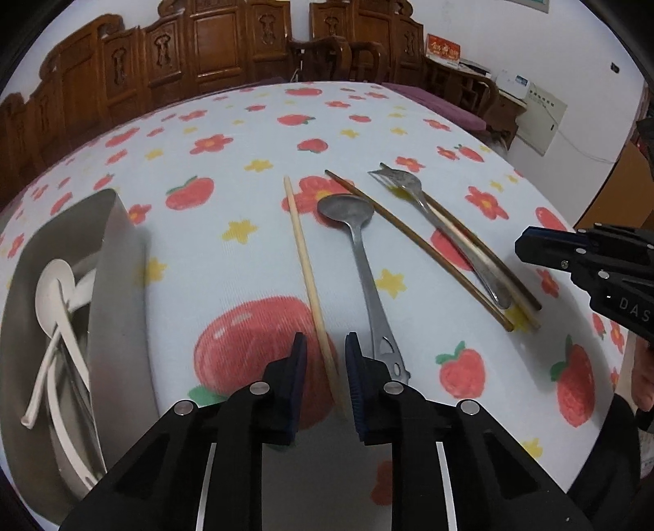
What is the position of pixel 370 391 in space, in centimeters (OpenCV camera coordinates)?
(1.5, 3.9, 7.9)

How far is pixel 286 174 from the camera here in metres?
0.219

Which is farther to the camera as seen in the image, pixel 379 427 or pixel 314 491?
pixel 314 491

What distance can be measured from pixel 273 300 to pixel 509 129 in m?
1.801

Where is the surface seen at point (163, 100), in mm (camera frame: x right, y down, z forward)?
(-720, -784, 720)

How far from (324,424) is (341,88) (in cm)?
62.0

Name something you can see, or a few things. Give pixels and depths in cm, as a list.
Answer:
- metal spoon (359, 253): 16.7 cm
- metal tray (118, 286): 10.2 cm
- light wooden chopstick (307, 269): 15.9 cm

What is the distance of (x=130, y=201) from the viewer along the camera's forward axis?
192 millimetres

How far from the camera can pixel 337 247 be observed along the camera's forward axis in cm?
17.2

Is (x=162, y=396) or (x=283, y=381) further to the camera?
(x=162, y=396)

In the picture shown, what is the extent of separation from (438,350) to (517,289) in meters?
0.104

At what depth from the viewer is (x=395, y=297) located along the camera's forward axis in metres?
0.153

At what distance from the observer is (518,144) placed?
1.127m

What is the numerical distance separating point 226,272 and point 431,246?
0.479 feet

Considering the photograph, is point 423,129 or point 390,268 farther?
point 423,129

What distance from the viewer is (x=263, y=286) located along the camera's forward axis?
0.492 ft

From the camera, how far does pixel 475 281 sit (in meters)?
0.165

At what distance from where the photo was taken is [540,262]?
0.117 m
